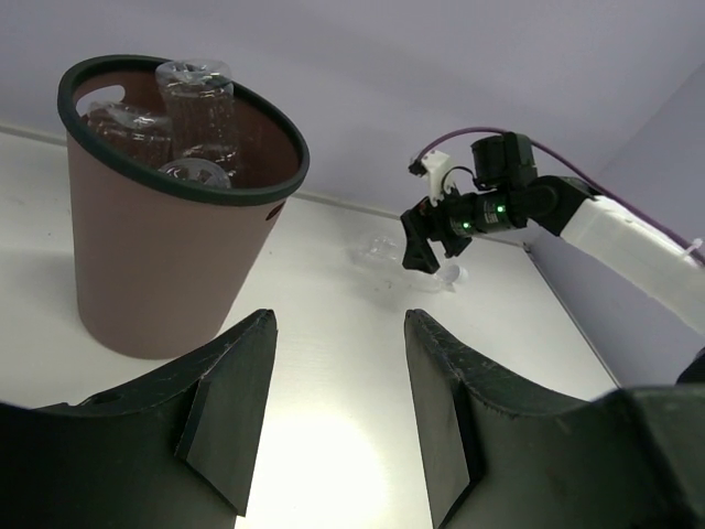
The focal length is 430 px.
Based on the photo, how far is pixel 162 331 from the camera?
1.358ft

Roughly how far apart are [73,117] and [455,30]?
592mm

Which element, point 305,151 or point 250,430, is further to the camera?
point 305,151

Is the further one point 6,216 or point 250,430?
point 6,216

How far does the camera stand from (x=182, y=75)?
1.252ft

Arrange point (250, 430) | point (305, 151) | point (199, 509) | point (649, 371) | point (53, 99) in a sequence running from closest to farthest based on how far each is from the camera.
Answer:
1. point (199, 509)
2. point (250, 430)
3. point (305, 151)
4. point (53, 99)
5. point (649, 371)

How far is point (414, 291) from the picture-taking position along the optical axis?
738 mm

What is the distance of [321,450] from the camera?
1.525ft

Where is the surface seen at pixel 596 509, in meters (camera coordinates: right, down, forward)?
(0.022, 0.022, 0.039)

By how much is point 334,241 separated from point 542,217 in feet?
1.143

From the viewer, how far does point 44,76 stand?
1.918 feet

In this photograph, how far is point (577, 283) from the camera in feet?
3.245

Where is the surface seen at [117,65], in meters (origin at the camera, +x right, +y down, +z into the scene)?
(-0.207, -0.178, 0.370)

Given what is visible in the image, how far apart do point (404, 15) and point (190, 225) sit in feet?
1.691

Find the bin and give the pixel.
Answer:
(166, 266)

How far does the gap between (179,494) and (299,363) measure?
46.7cm

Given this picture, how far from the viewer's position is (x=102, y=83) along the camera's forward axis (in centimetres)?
35.9

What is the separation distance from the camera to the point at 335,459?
46.5 centimetres
